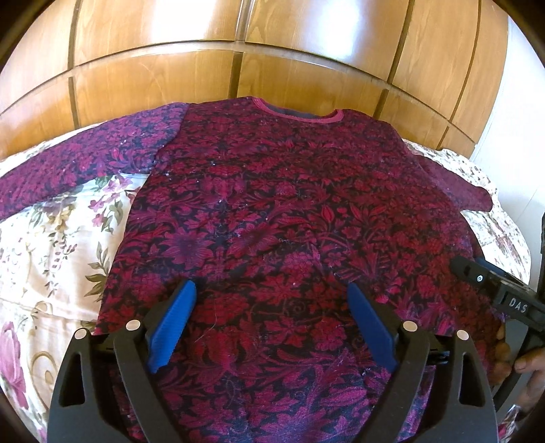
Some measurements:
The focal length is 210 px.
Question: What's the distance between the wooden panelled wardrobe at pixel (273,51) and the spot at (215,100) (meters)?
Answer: Just about 0.150 meters.

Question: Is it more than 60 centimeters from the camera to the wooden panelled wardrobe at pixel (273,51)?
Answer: No.

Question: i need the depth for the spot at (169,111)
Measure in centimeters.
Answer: The depth is 21.1 centimeters.

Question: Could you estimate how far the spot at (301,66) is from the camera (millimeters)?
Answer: Depth: 330 millimeters.

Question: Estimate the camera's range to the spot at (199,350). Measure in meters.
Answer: Roughly 0.079 meters.

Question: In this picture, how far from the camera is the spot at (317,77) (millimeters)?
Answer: It's 353 millimeters away.

